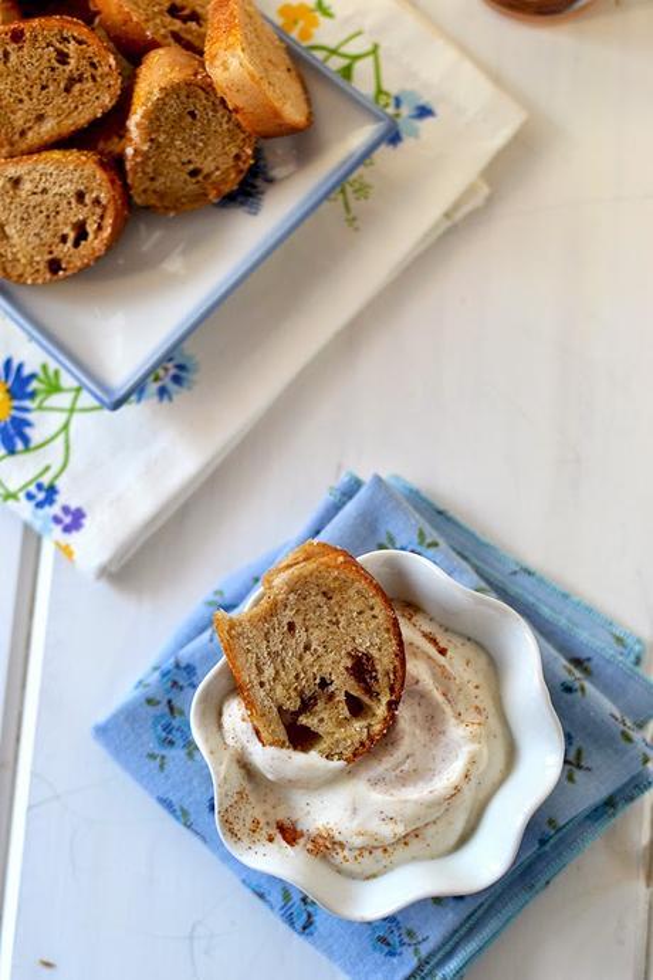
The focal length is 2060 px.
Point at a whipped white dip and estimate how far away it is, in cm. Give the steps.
Position in the image: (386, 779)
Endpoints: (230, 841), (500, 708)
Apparent span = √((500 − 230)² + (841 − 708)²) = 301 px
Actual span ≈ 8.8 cm
Distance = focal length × actual span / apparent span = 2060 × 8.8 / 301 = 60.2 cm
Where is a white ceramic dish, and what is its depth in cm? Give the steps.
Position in the image: (500, 807)
Endpoints: (330, 909), (514, 614)
Apparent span = √((514 − 330)² + (909 − 614)²) = 348 px
Actual span ≈ 10.2 cm
Distance = focal length × actual span / apparent span = 2060 × 10.2 / 348 = 60.4 cm
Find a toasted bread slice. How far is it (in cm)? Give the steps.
Position in the image: (317, 655)
Endpoints: (303, 547), (331, 757)
Apparent span = √((331 − 303)² + (757 − 547)²) = 212 px
Actual span ≈ 6.1 cm
Distance = focal length × actual span / apparent span = 2060 × 6.1 / 212 = 59.3 cm
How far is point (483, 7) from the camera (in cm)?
68.7
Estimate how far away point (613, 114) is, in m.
0.68
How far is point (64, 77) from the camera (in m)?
0.64
